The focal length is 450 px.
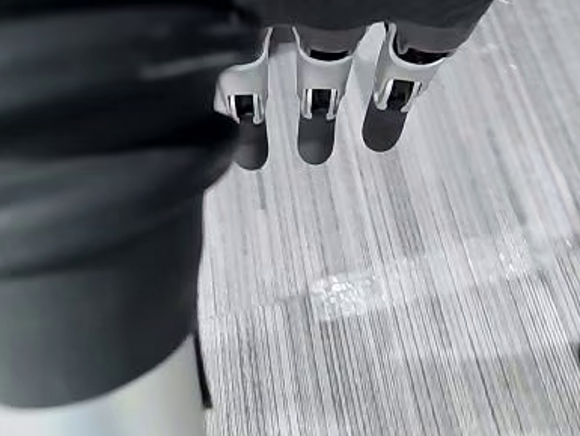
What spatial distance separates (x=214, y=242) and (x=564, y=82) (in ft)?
1.772

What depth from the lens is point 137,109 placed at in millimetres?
51

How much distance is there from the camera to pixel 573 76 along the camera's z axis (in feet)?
1.972

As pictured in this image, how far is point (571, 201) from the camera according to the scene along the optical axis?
56.2 cm

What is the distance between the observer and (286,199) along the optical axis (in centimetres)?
67.0

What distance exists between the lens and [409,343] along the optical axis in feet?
1.880

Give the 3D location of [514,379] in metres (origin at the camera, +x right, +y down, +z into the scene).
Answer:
(0.254, 0.182, 0.535)

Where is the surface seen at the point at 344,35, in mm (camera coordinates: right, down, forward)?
(13, -44, 107)

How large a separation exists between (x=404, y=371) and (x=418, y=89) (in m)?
0.494

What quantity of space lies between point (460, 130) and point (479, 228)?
5.49 inches

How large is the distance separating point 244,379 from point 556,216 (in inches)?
17.69

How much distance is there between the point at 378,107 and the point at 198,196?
0.327 feet

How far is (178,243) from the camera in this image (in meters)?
0.063

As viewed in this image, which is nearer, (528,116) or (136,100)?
(136,100)

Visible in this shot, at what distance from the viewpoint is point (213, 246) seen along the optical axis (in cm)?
69.5

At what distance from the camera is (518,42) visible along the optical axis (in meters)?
0.636

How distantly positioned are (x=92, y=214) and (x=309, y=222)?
601mm

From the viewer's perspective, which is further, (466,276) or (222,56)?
(466,276)

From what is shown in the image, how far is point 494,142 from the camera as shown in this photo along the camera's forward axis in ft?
1.983

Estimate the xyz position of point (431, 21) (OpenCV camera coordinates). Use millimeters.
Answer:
(28, -39, 89)

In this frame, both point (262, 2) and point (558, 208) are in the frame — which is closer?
point (262, 2)
